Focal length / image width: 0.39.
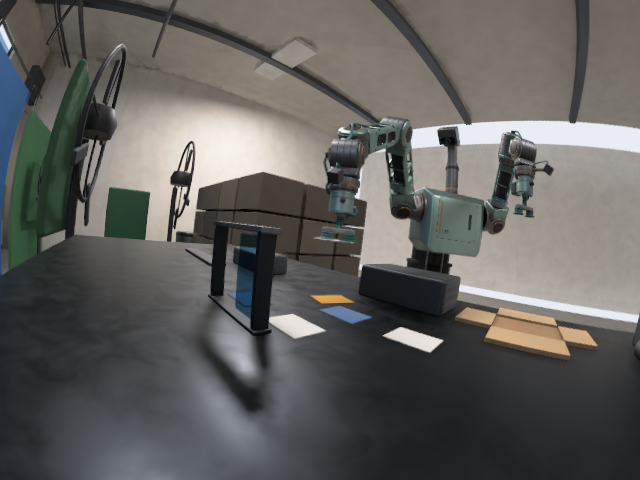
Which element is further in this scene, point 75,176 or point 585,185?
point 585,185

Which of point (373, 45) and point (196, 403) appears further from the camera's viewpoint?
point (373, 45)

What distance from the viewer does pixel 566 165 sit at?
4147mm

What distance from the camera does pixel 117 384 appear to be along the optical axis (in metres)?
0.135

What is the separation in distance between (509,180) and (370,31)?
12.056 ft

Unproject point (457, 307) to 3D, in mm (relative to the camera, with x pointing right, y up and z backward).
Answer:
(347, -171, -552)

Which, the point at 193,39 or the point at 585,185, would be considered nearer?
the point at 193,39

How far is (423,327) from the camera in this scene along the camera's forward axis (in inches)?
15.75

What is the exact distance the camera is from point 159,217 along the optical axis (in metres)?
4.607

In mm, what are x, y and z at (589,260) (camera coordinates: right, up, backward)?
(6831, -520, -3664)

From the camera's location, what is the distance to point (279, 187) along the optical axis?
1968 mm

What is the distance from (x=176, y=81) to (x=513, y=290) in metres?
9.926

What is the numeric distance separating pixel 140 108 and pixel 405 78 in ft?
18.246

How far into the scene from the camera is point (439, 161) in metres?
7.069

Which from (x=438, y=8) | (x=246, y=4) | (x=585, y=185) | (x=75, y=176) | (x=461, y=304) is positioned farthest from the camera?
(x=585, y=185)

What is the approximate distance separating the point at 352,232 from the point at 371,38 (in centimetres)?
421.9

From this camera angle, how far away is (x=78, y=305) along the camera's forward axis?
0.234 metres

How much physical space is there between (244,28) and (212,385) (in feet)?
15.589

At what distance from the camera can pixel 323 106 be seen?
229.94 inches

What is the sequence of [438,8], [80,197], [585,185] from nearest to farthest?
[80,197]
[438,8]
[585,185]

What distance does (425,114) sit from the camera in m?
5.315

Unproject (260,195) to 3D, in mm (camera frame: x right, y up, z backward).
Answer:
(-455, 340, -1857)

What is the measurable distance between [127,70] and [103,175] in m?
2.418
